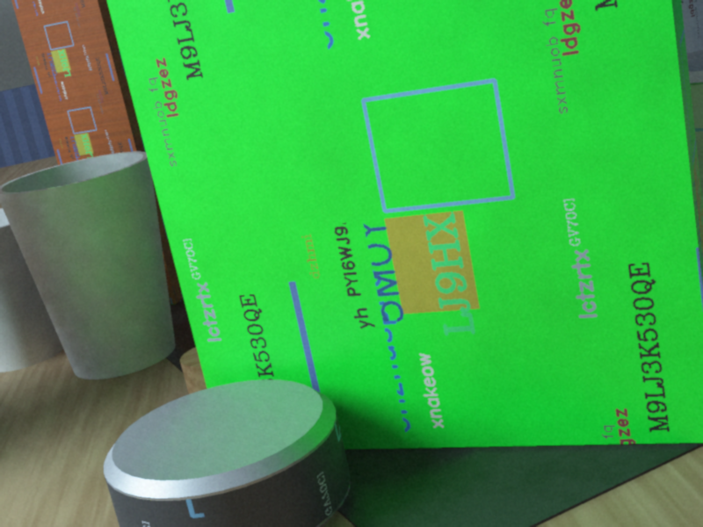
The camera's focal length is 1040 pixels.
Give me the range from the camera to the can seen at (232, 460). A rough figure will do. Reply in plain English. Estimated at 345 mm.
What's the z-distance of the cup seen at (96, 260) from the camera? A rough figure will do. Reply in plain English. Roughly 524 mm.
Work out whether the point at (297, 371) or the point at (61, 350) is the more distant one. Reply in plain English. The point at (61, 350) is further away.
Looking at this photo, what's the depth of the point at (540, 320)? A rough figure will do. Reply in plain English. 369 mm or so.
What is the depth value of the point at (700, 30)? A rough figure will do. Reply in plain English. It's about 584 mm away.
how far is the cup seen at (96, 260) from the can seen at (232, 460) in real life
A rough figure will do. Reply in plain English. My estimate is 211 mm.
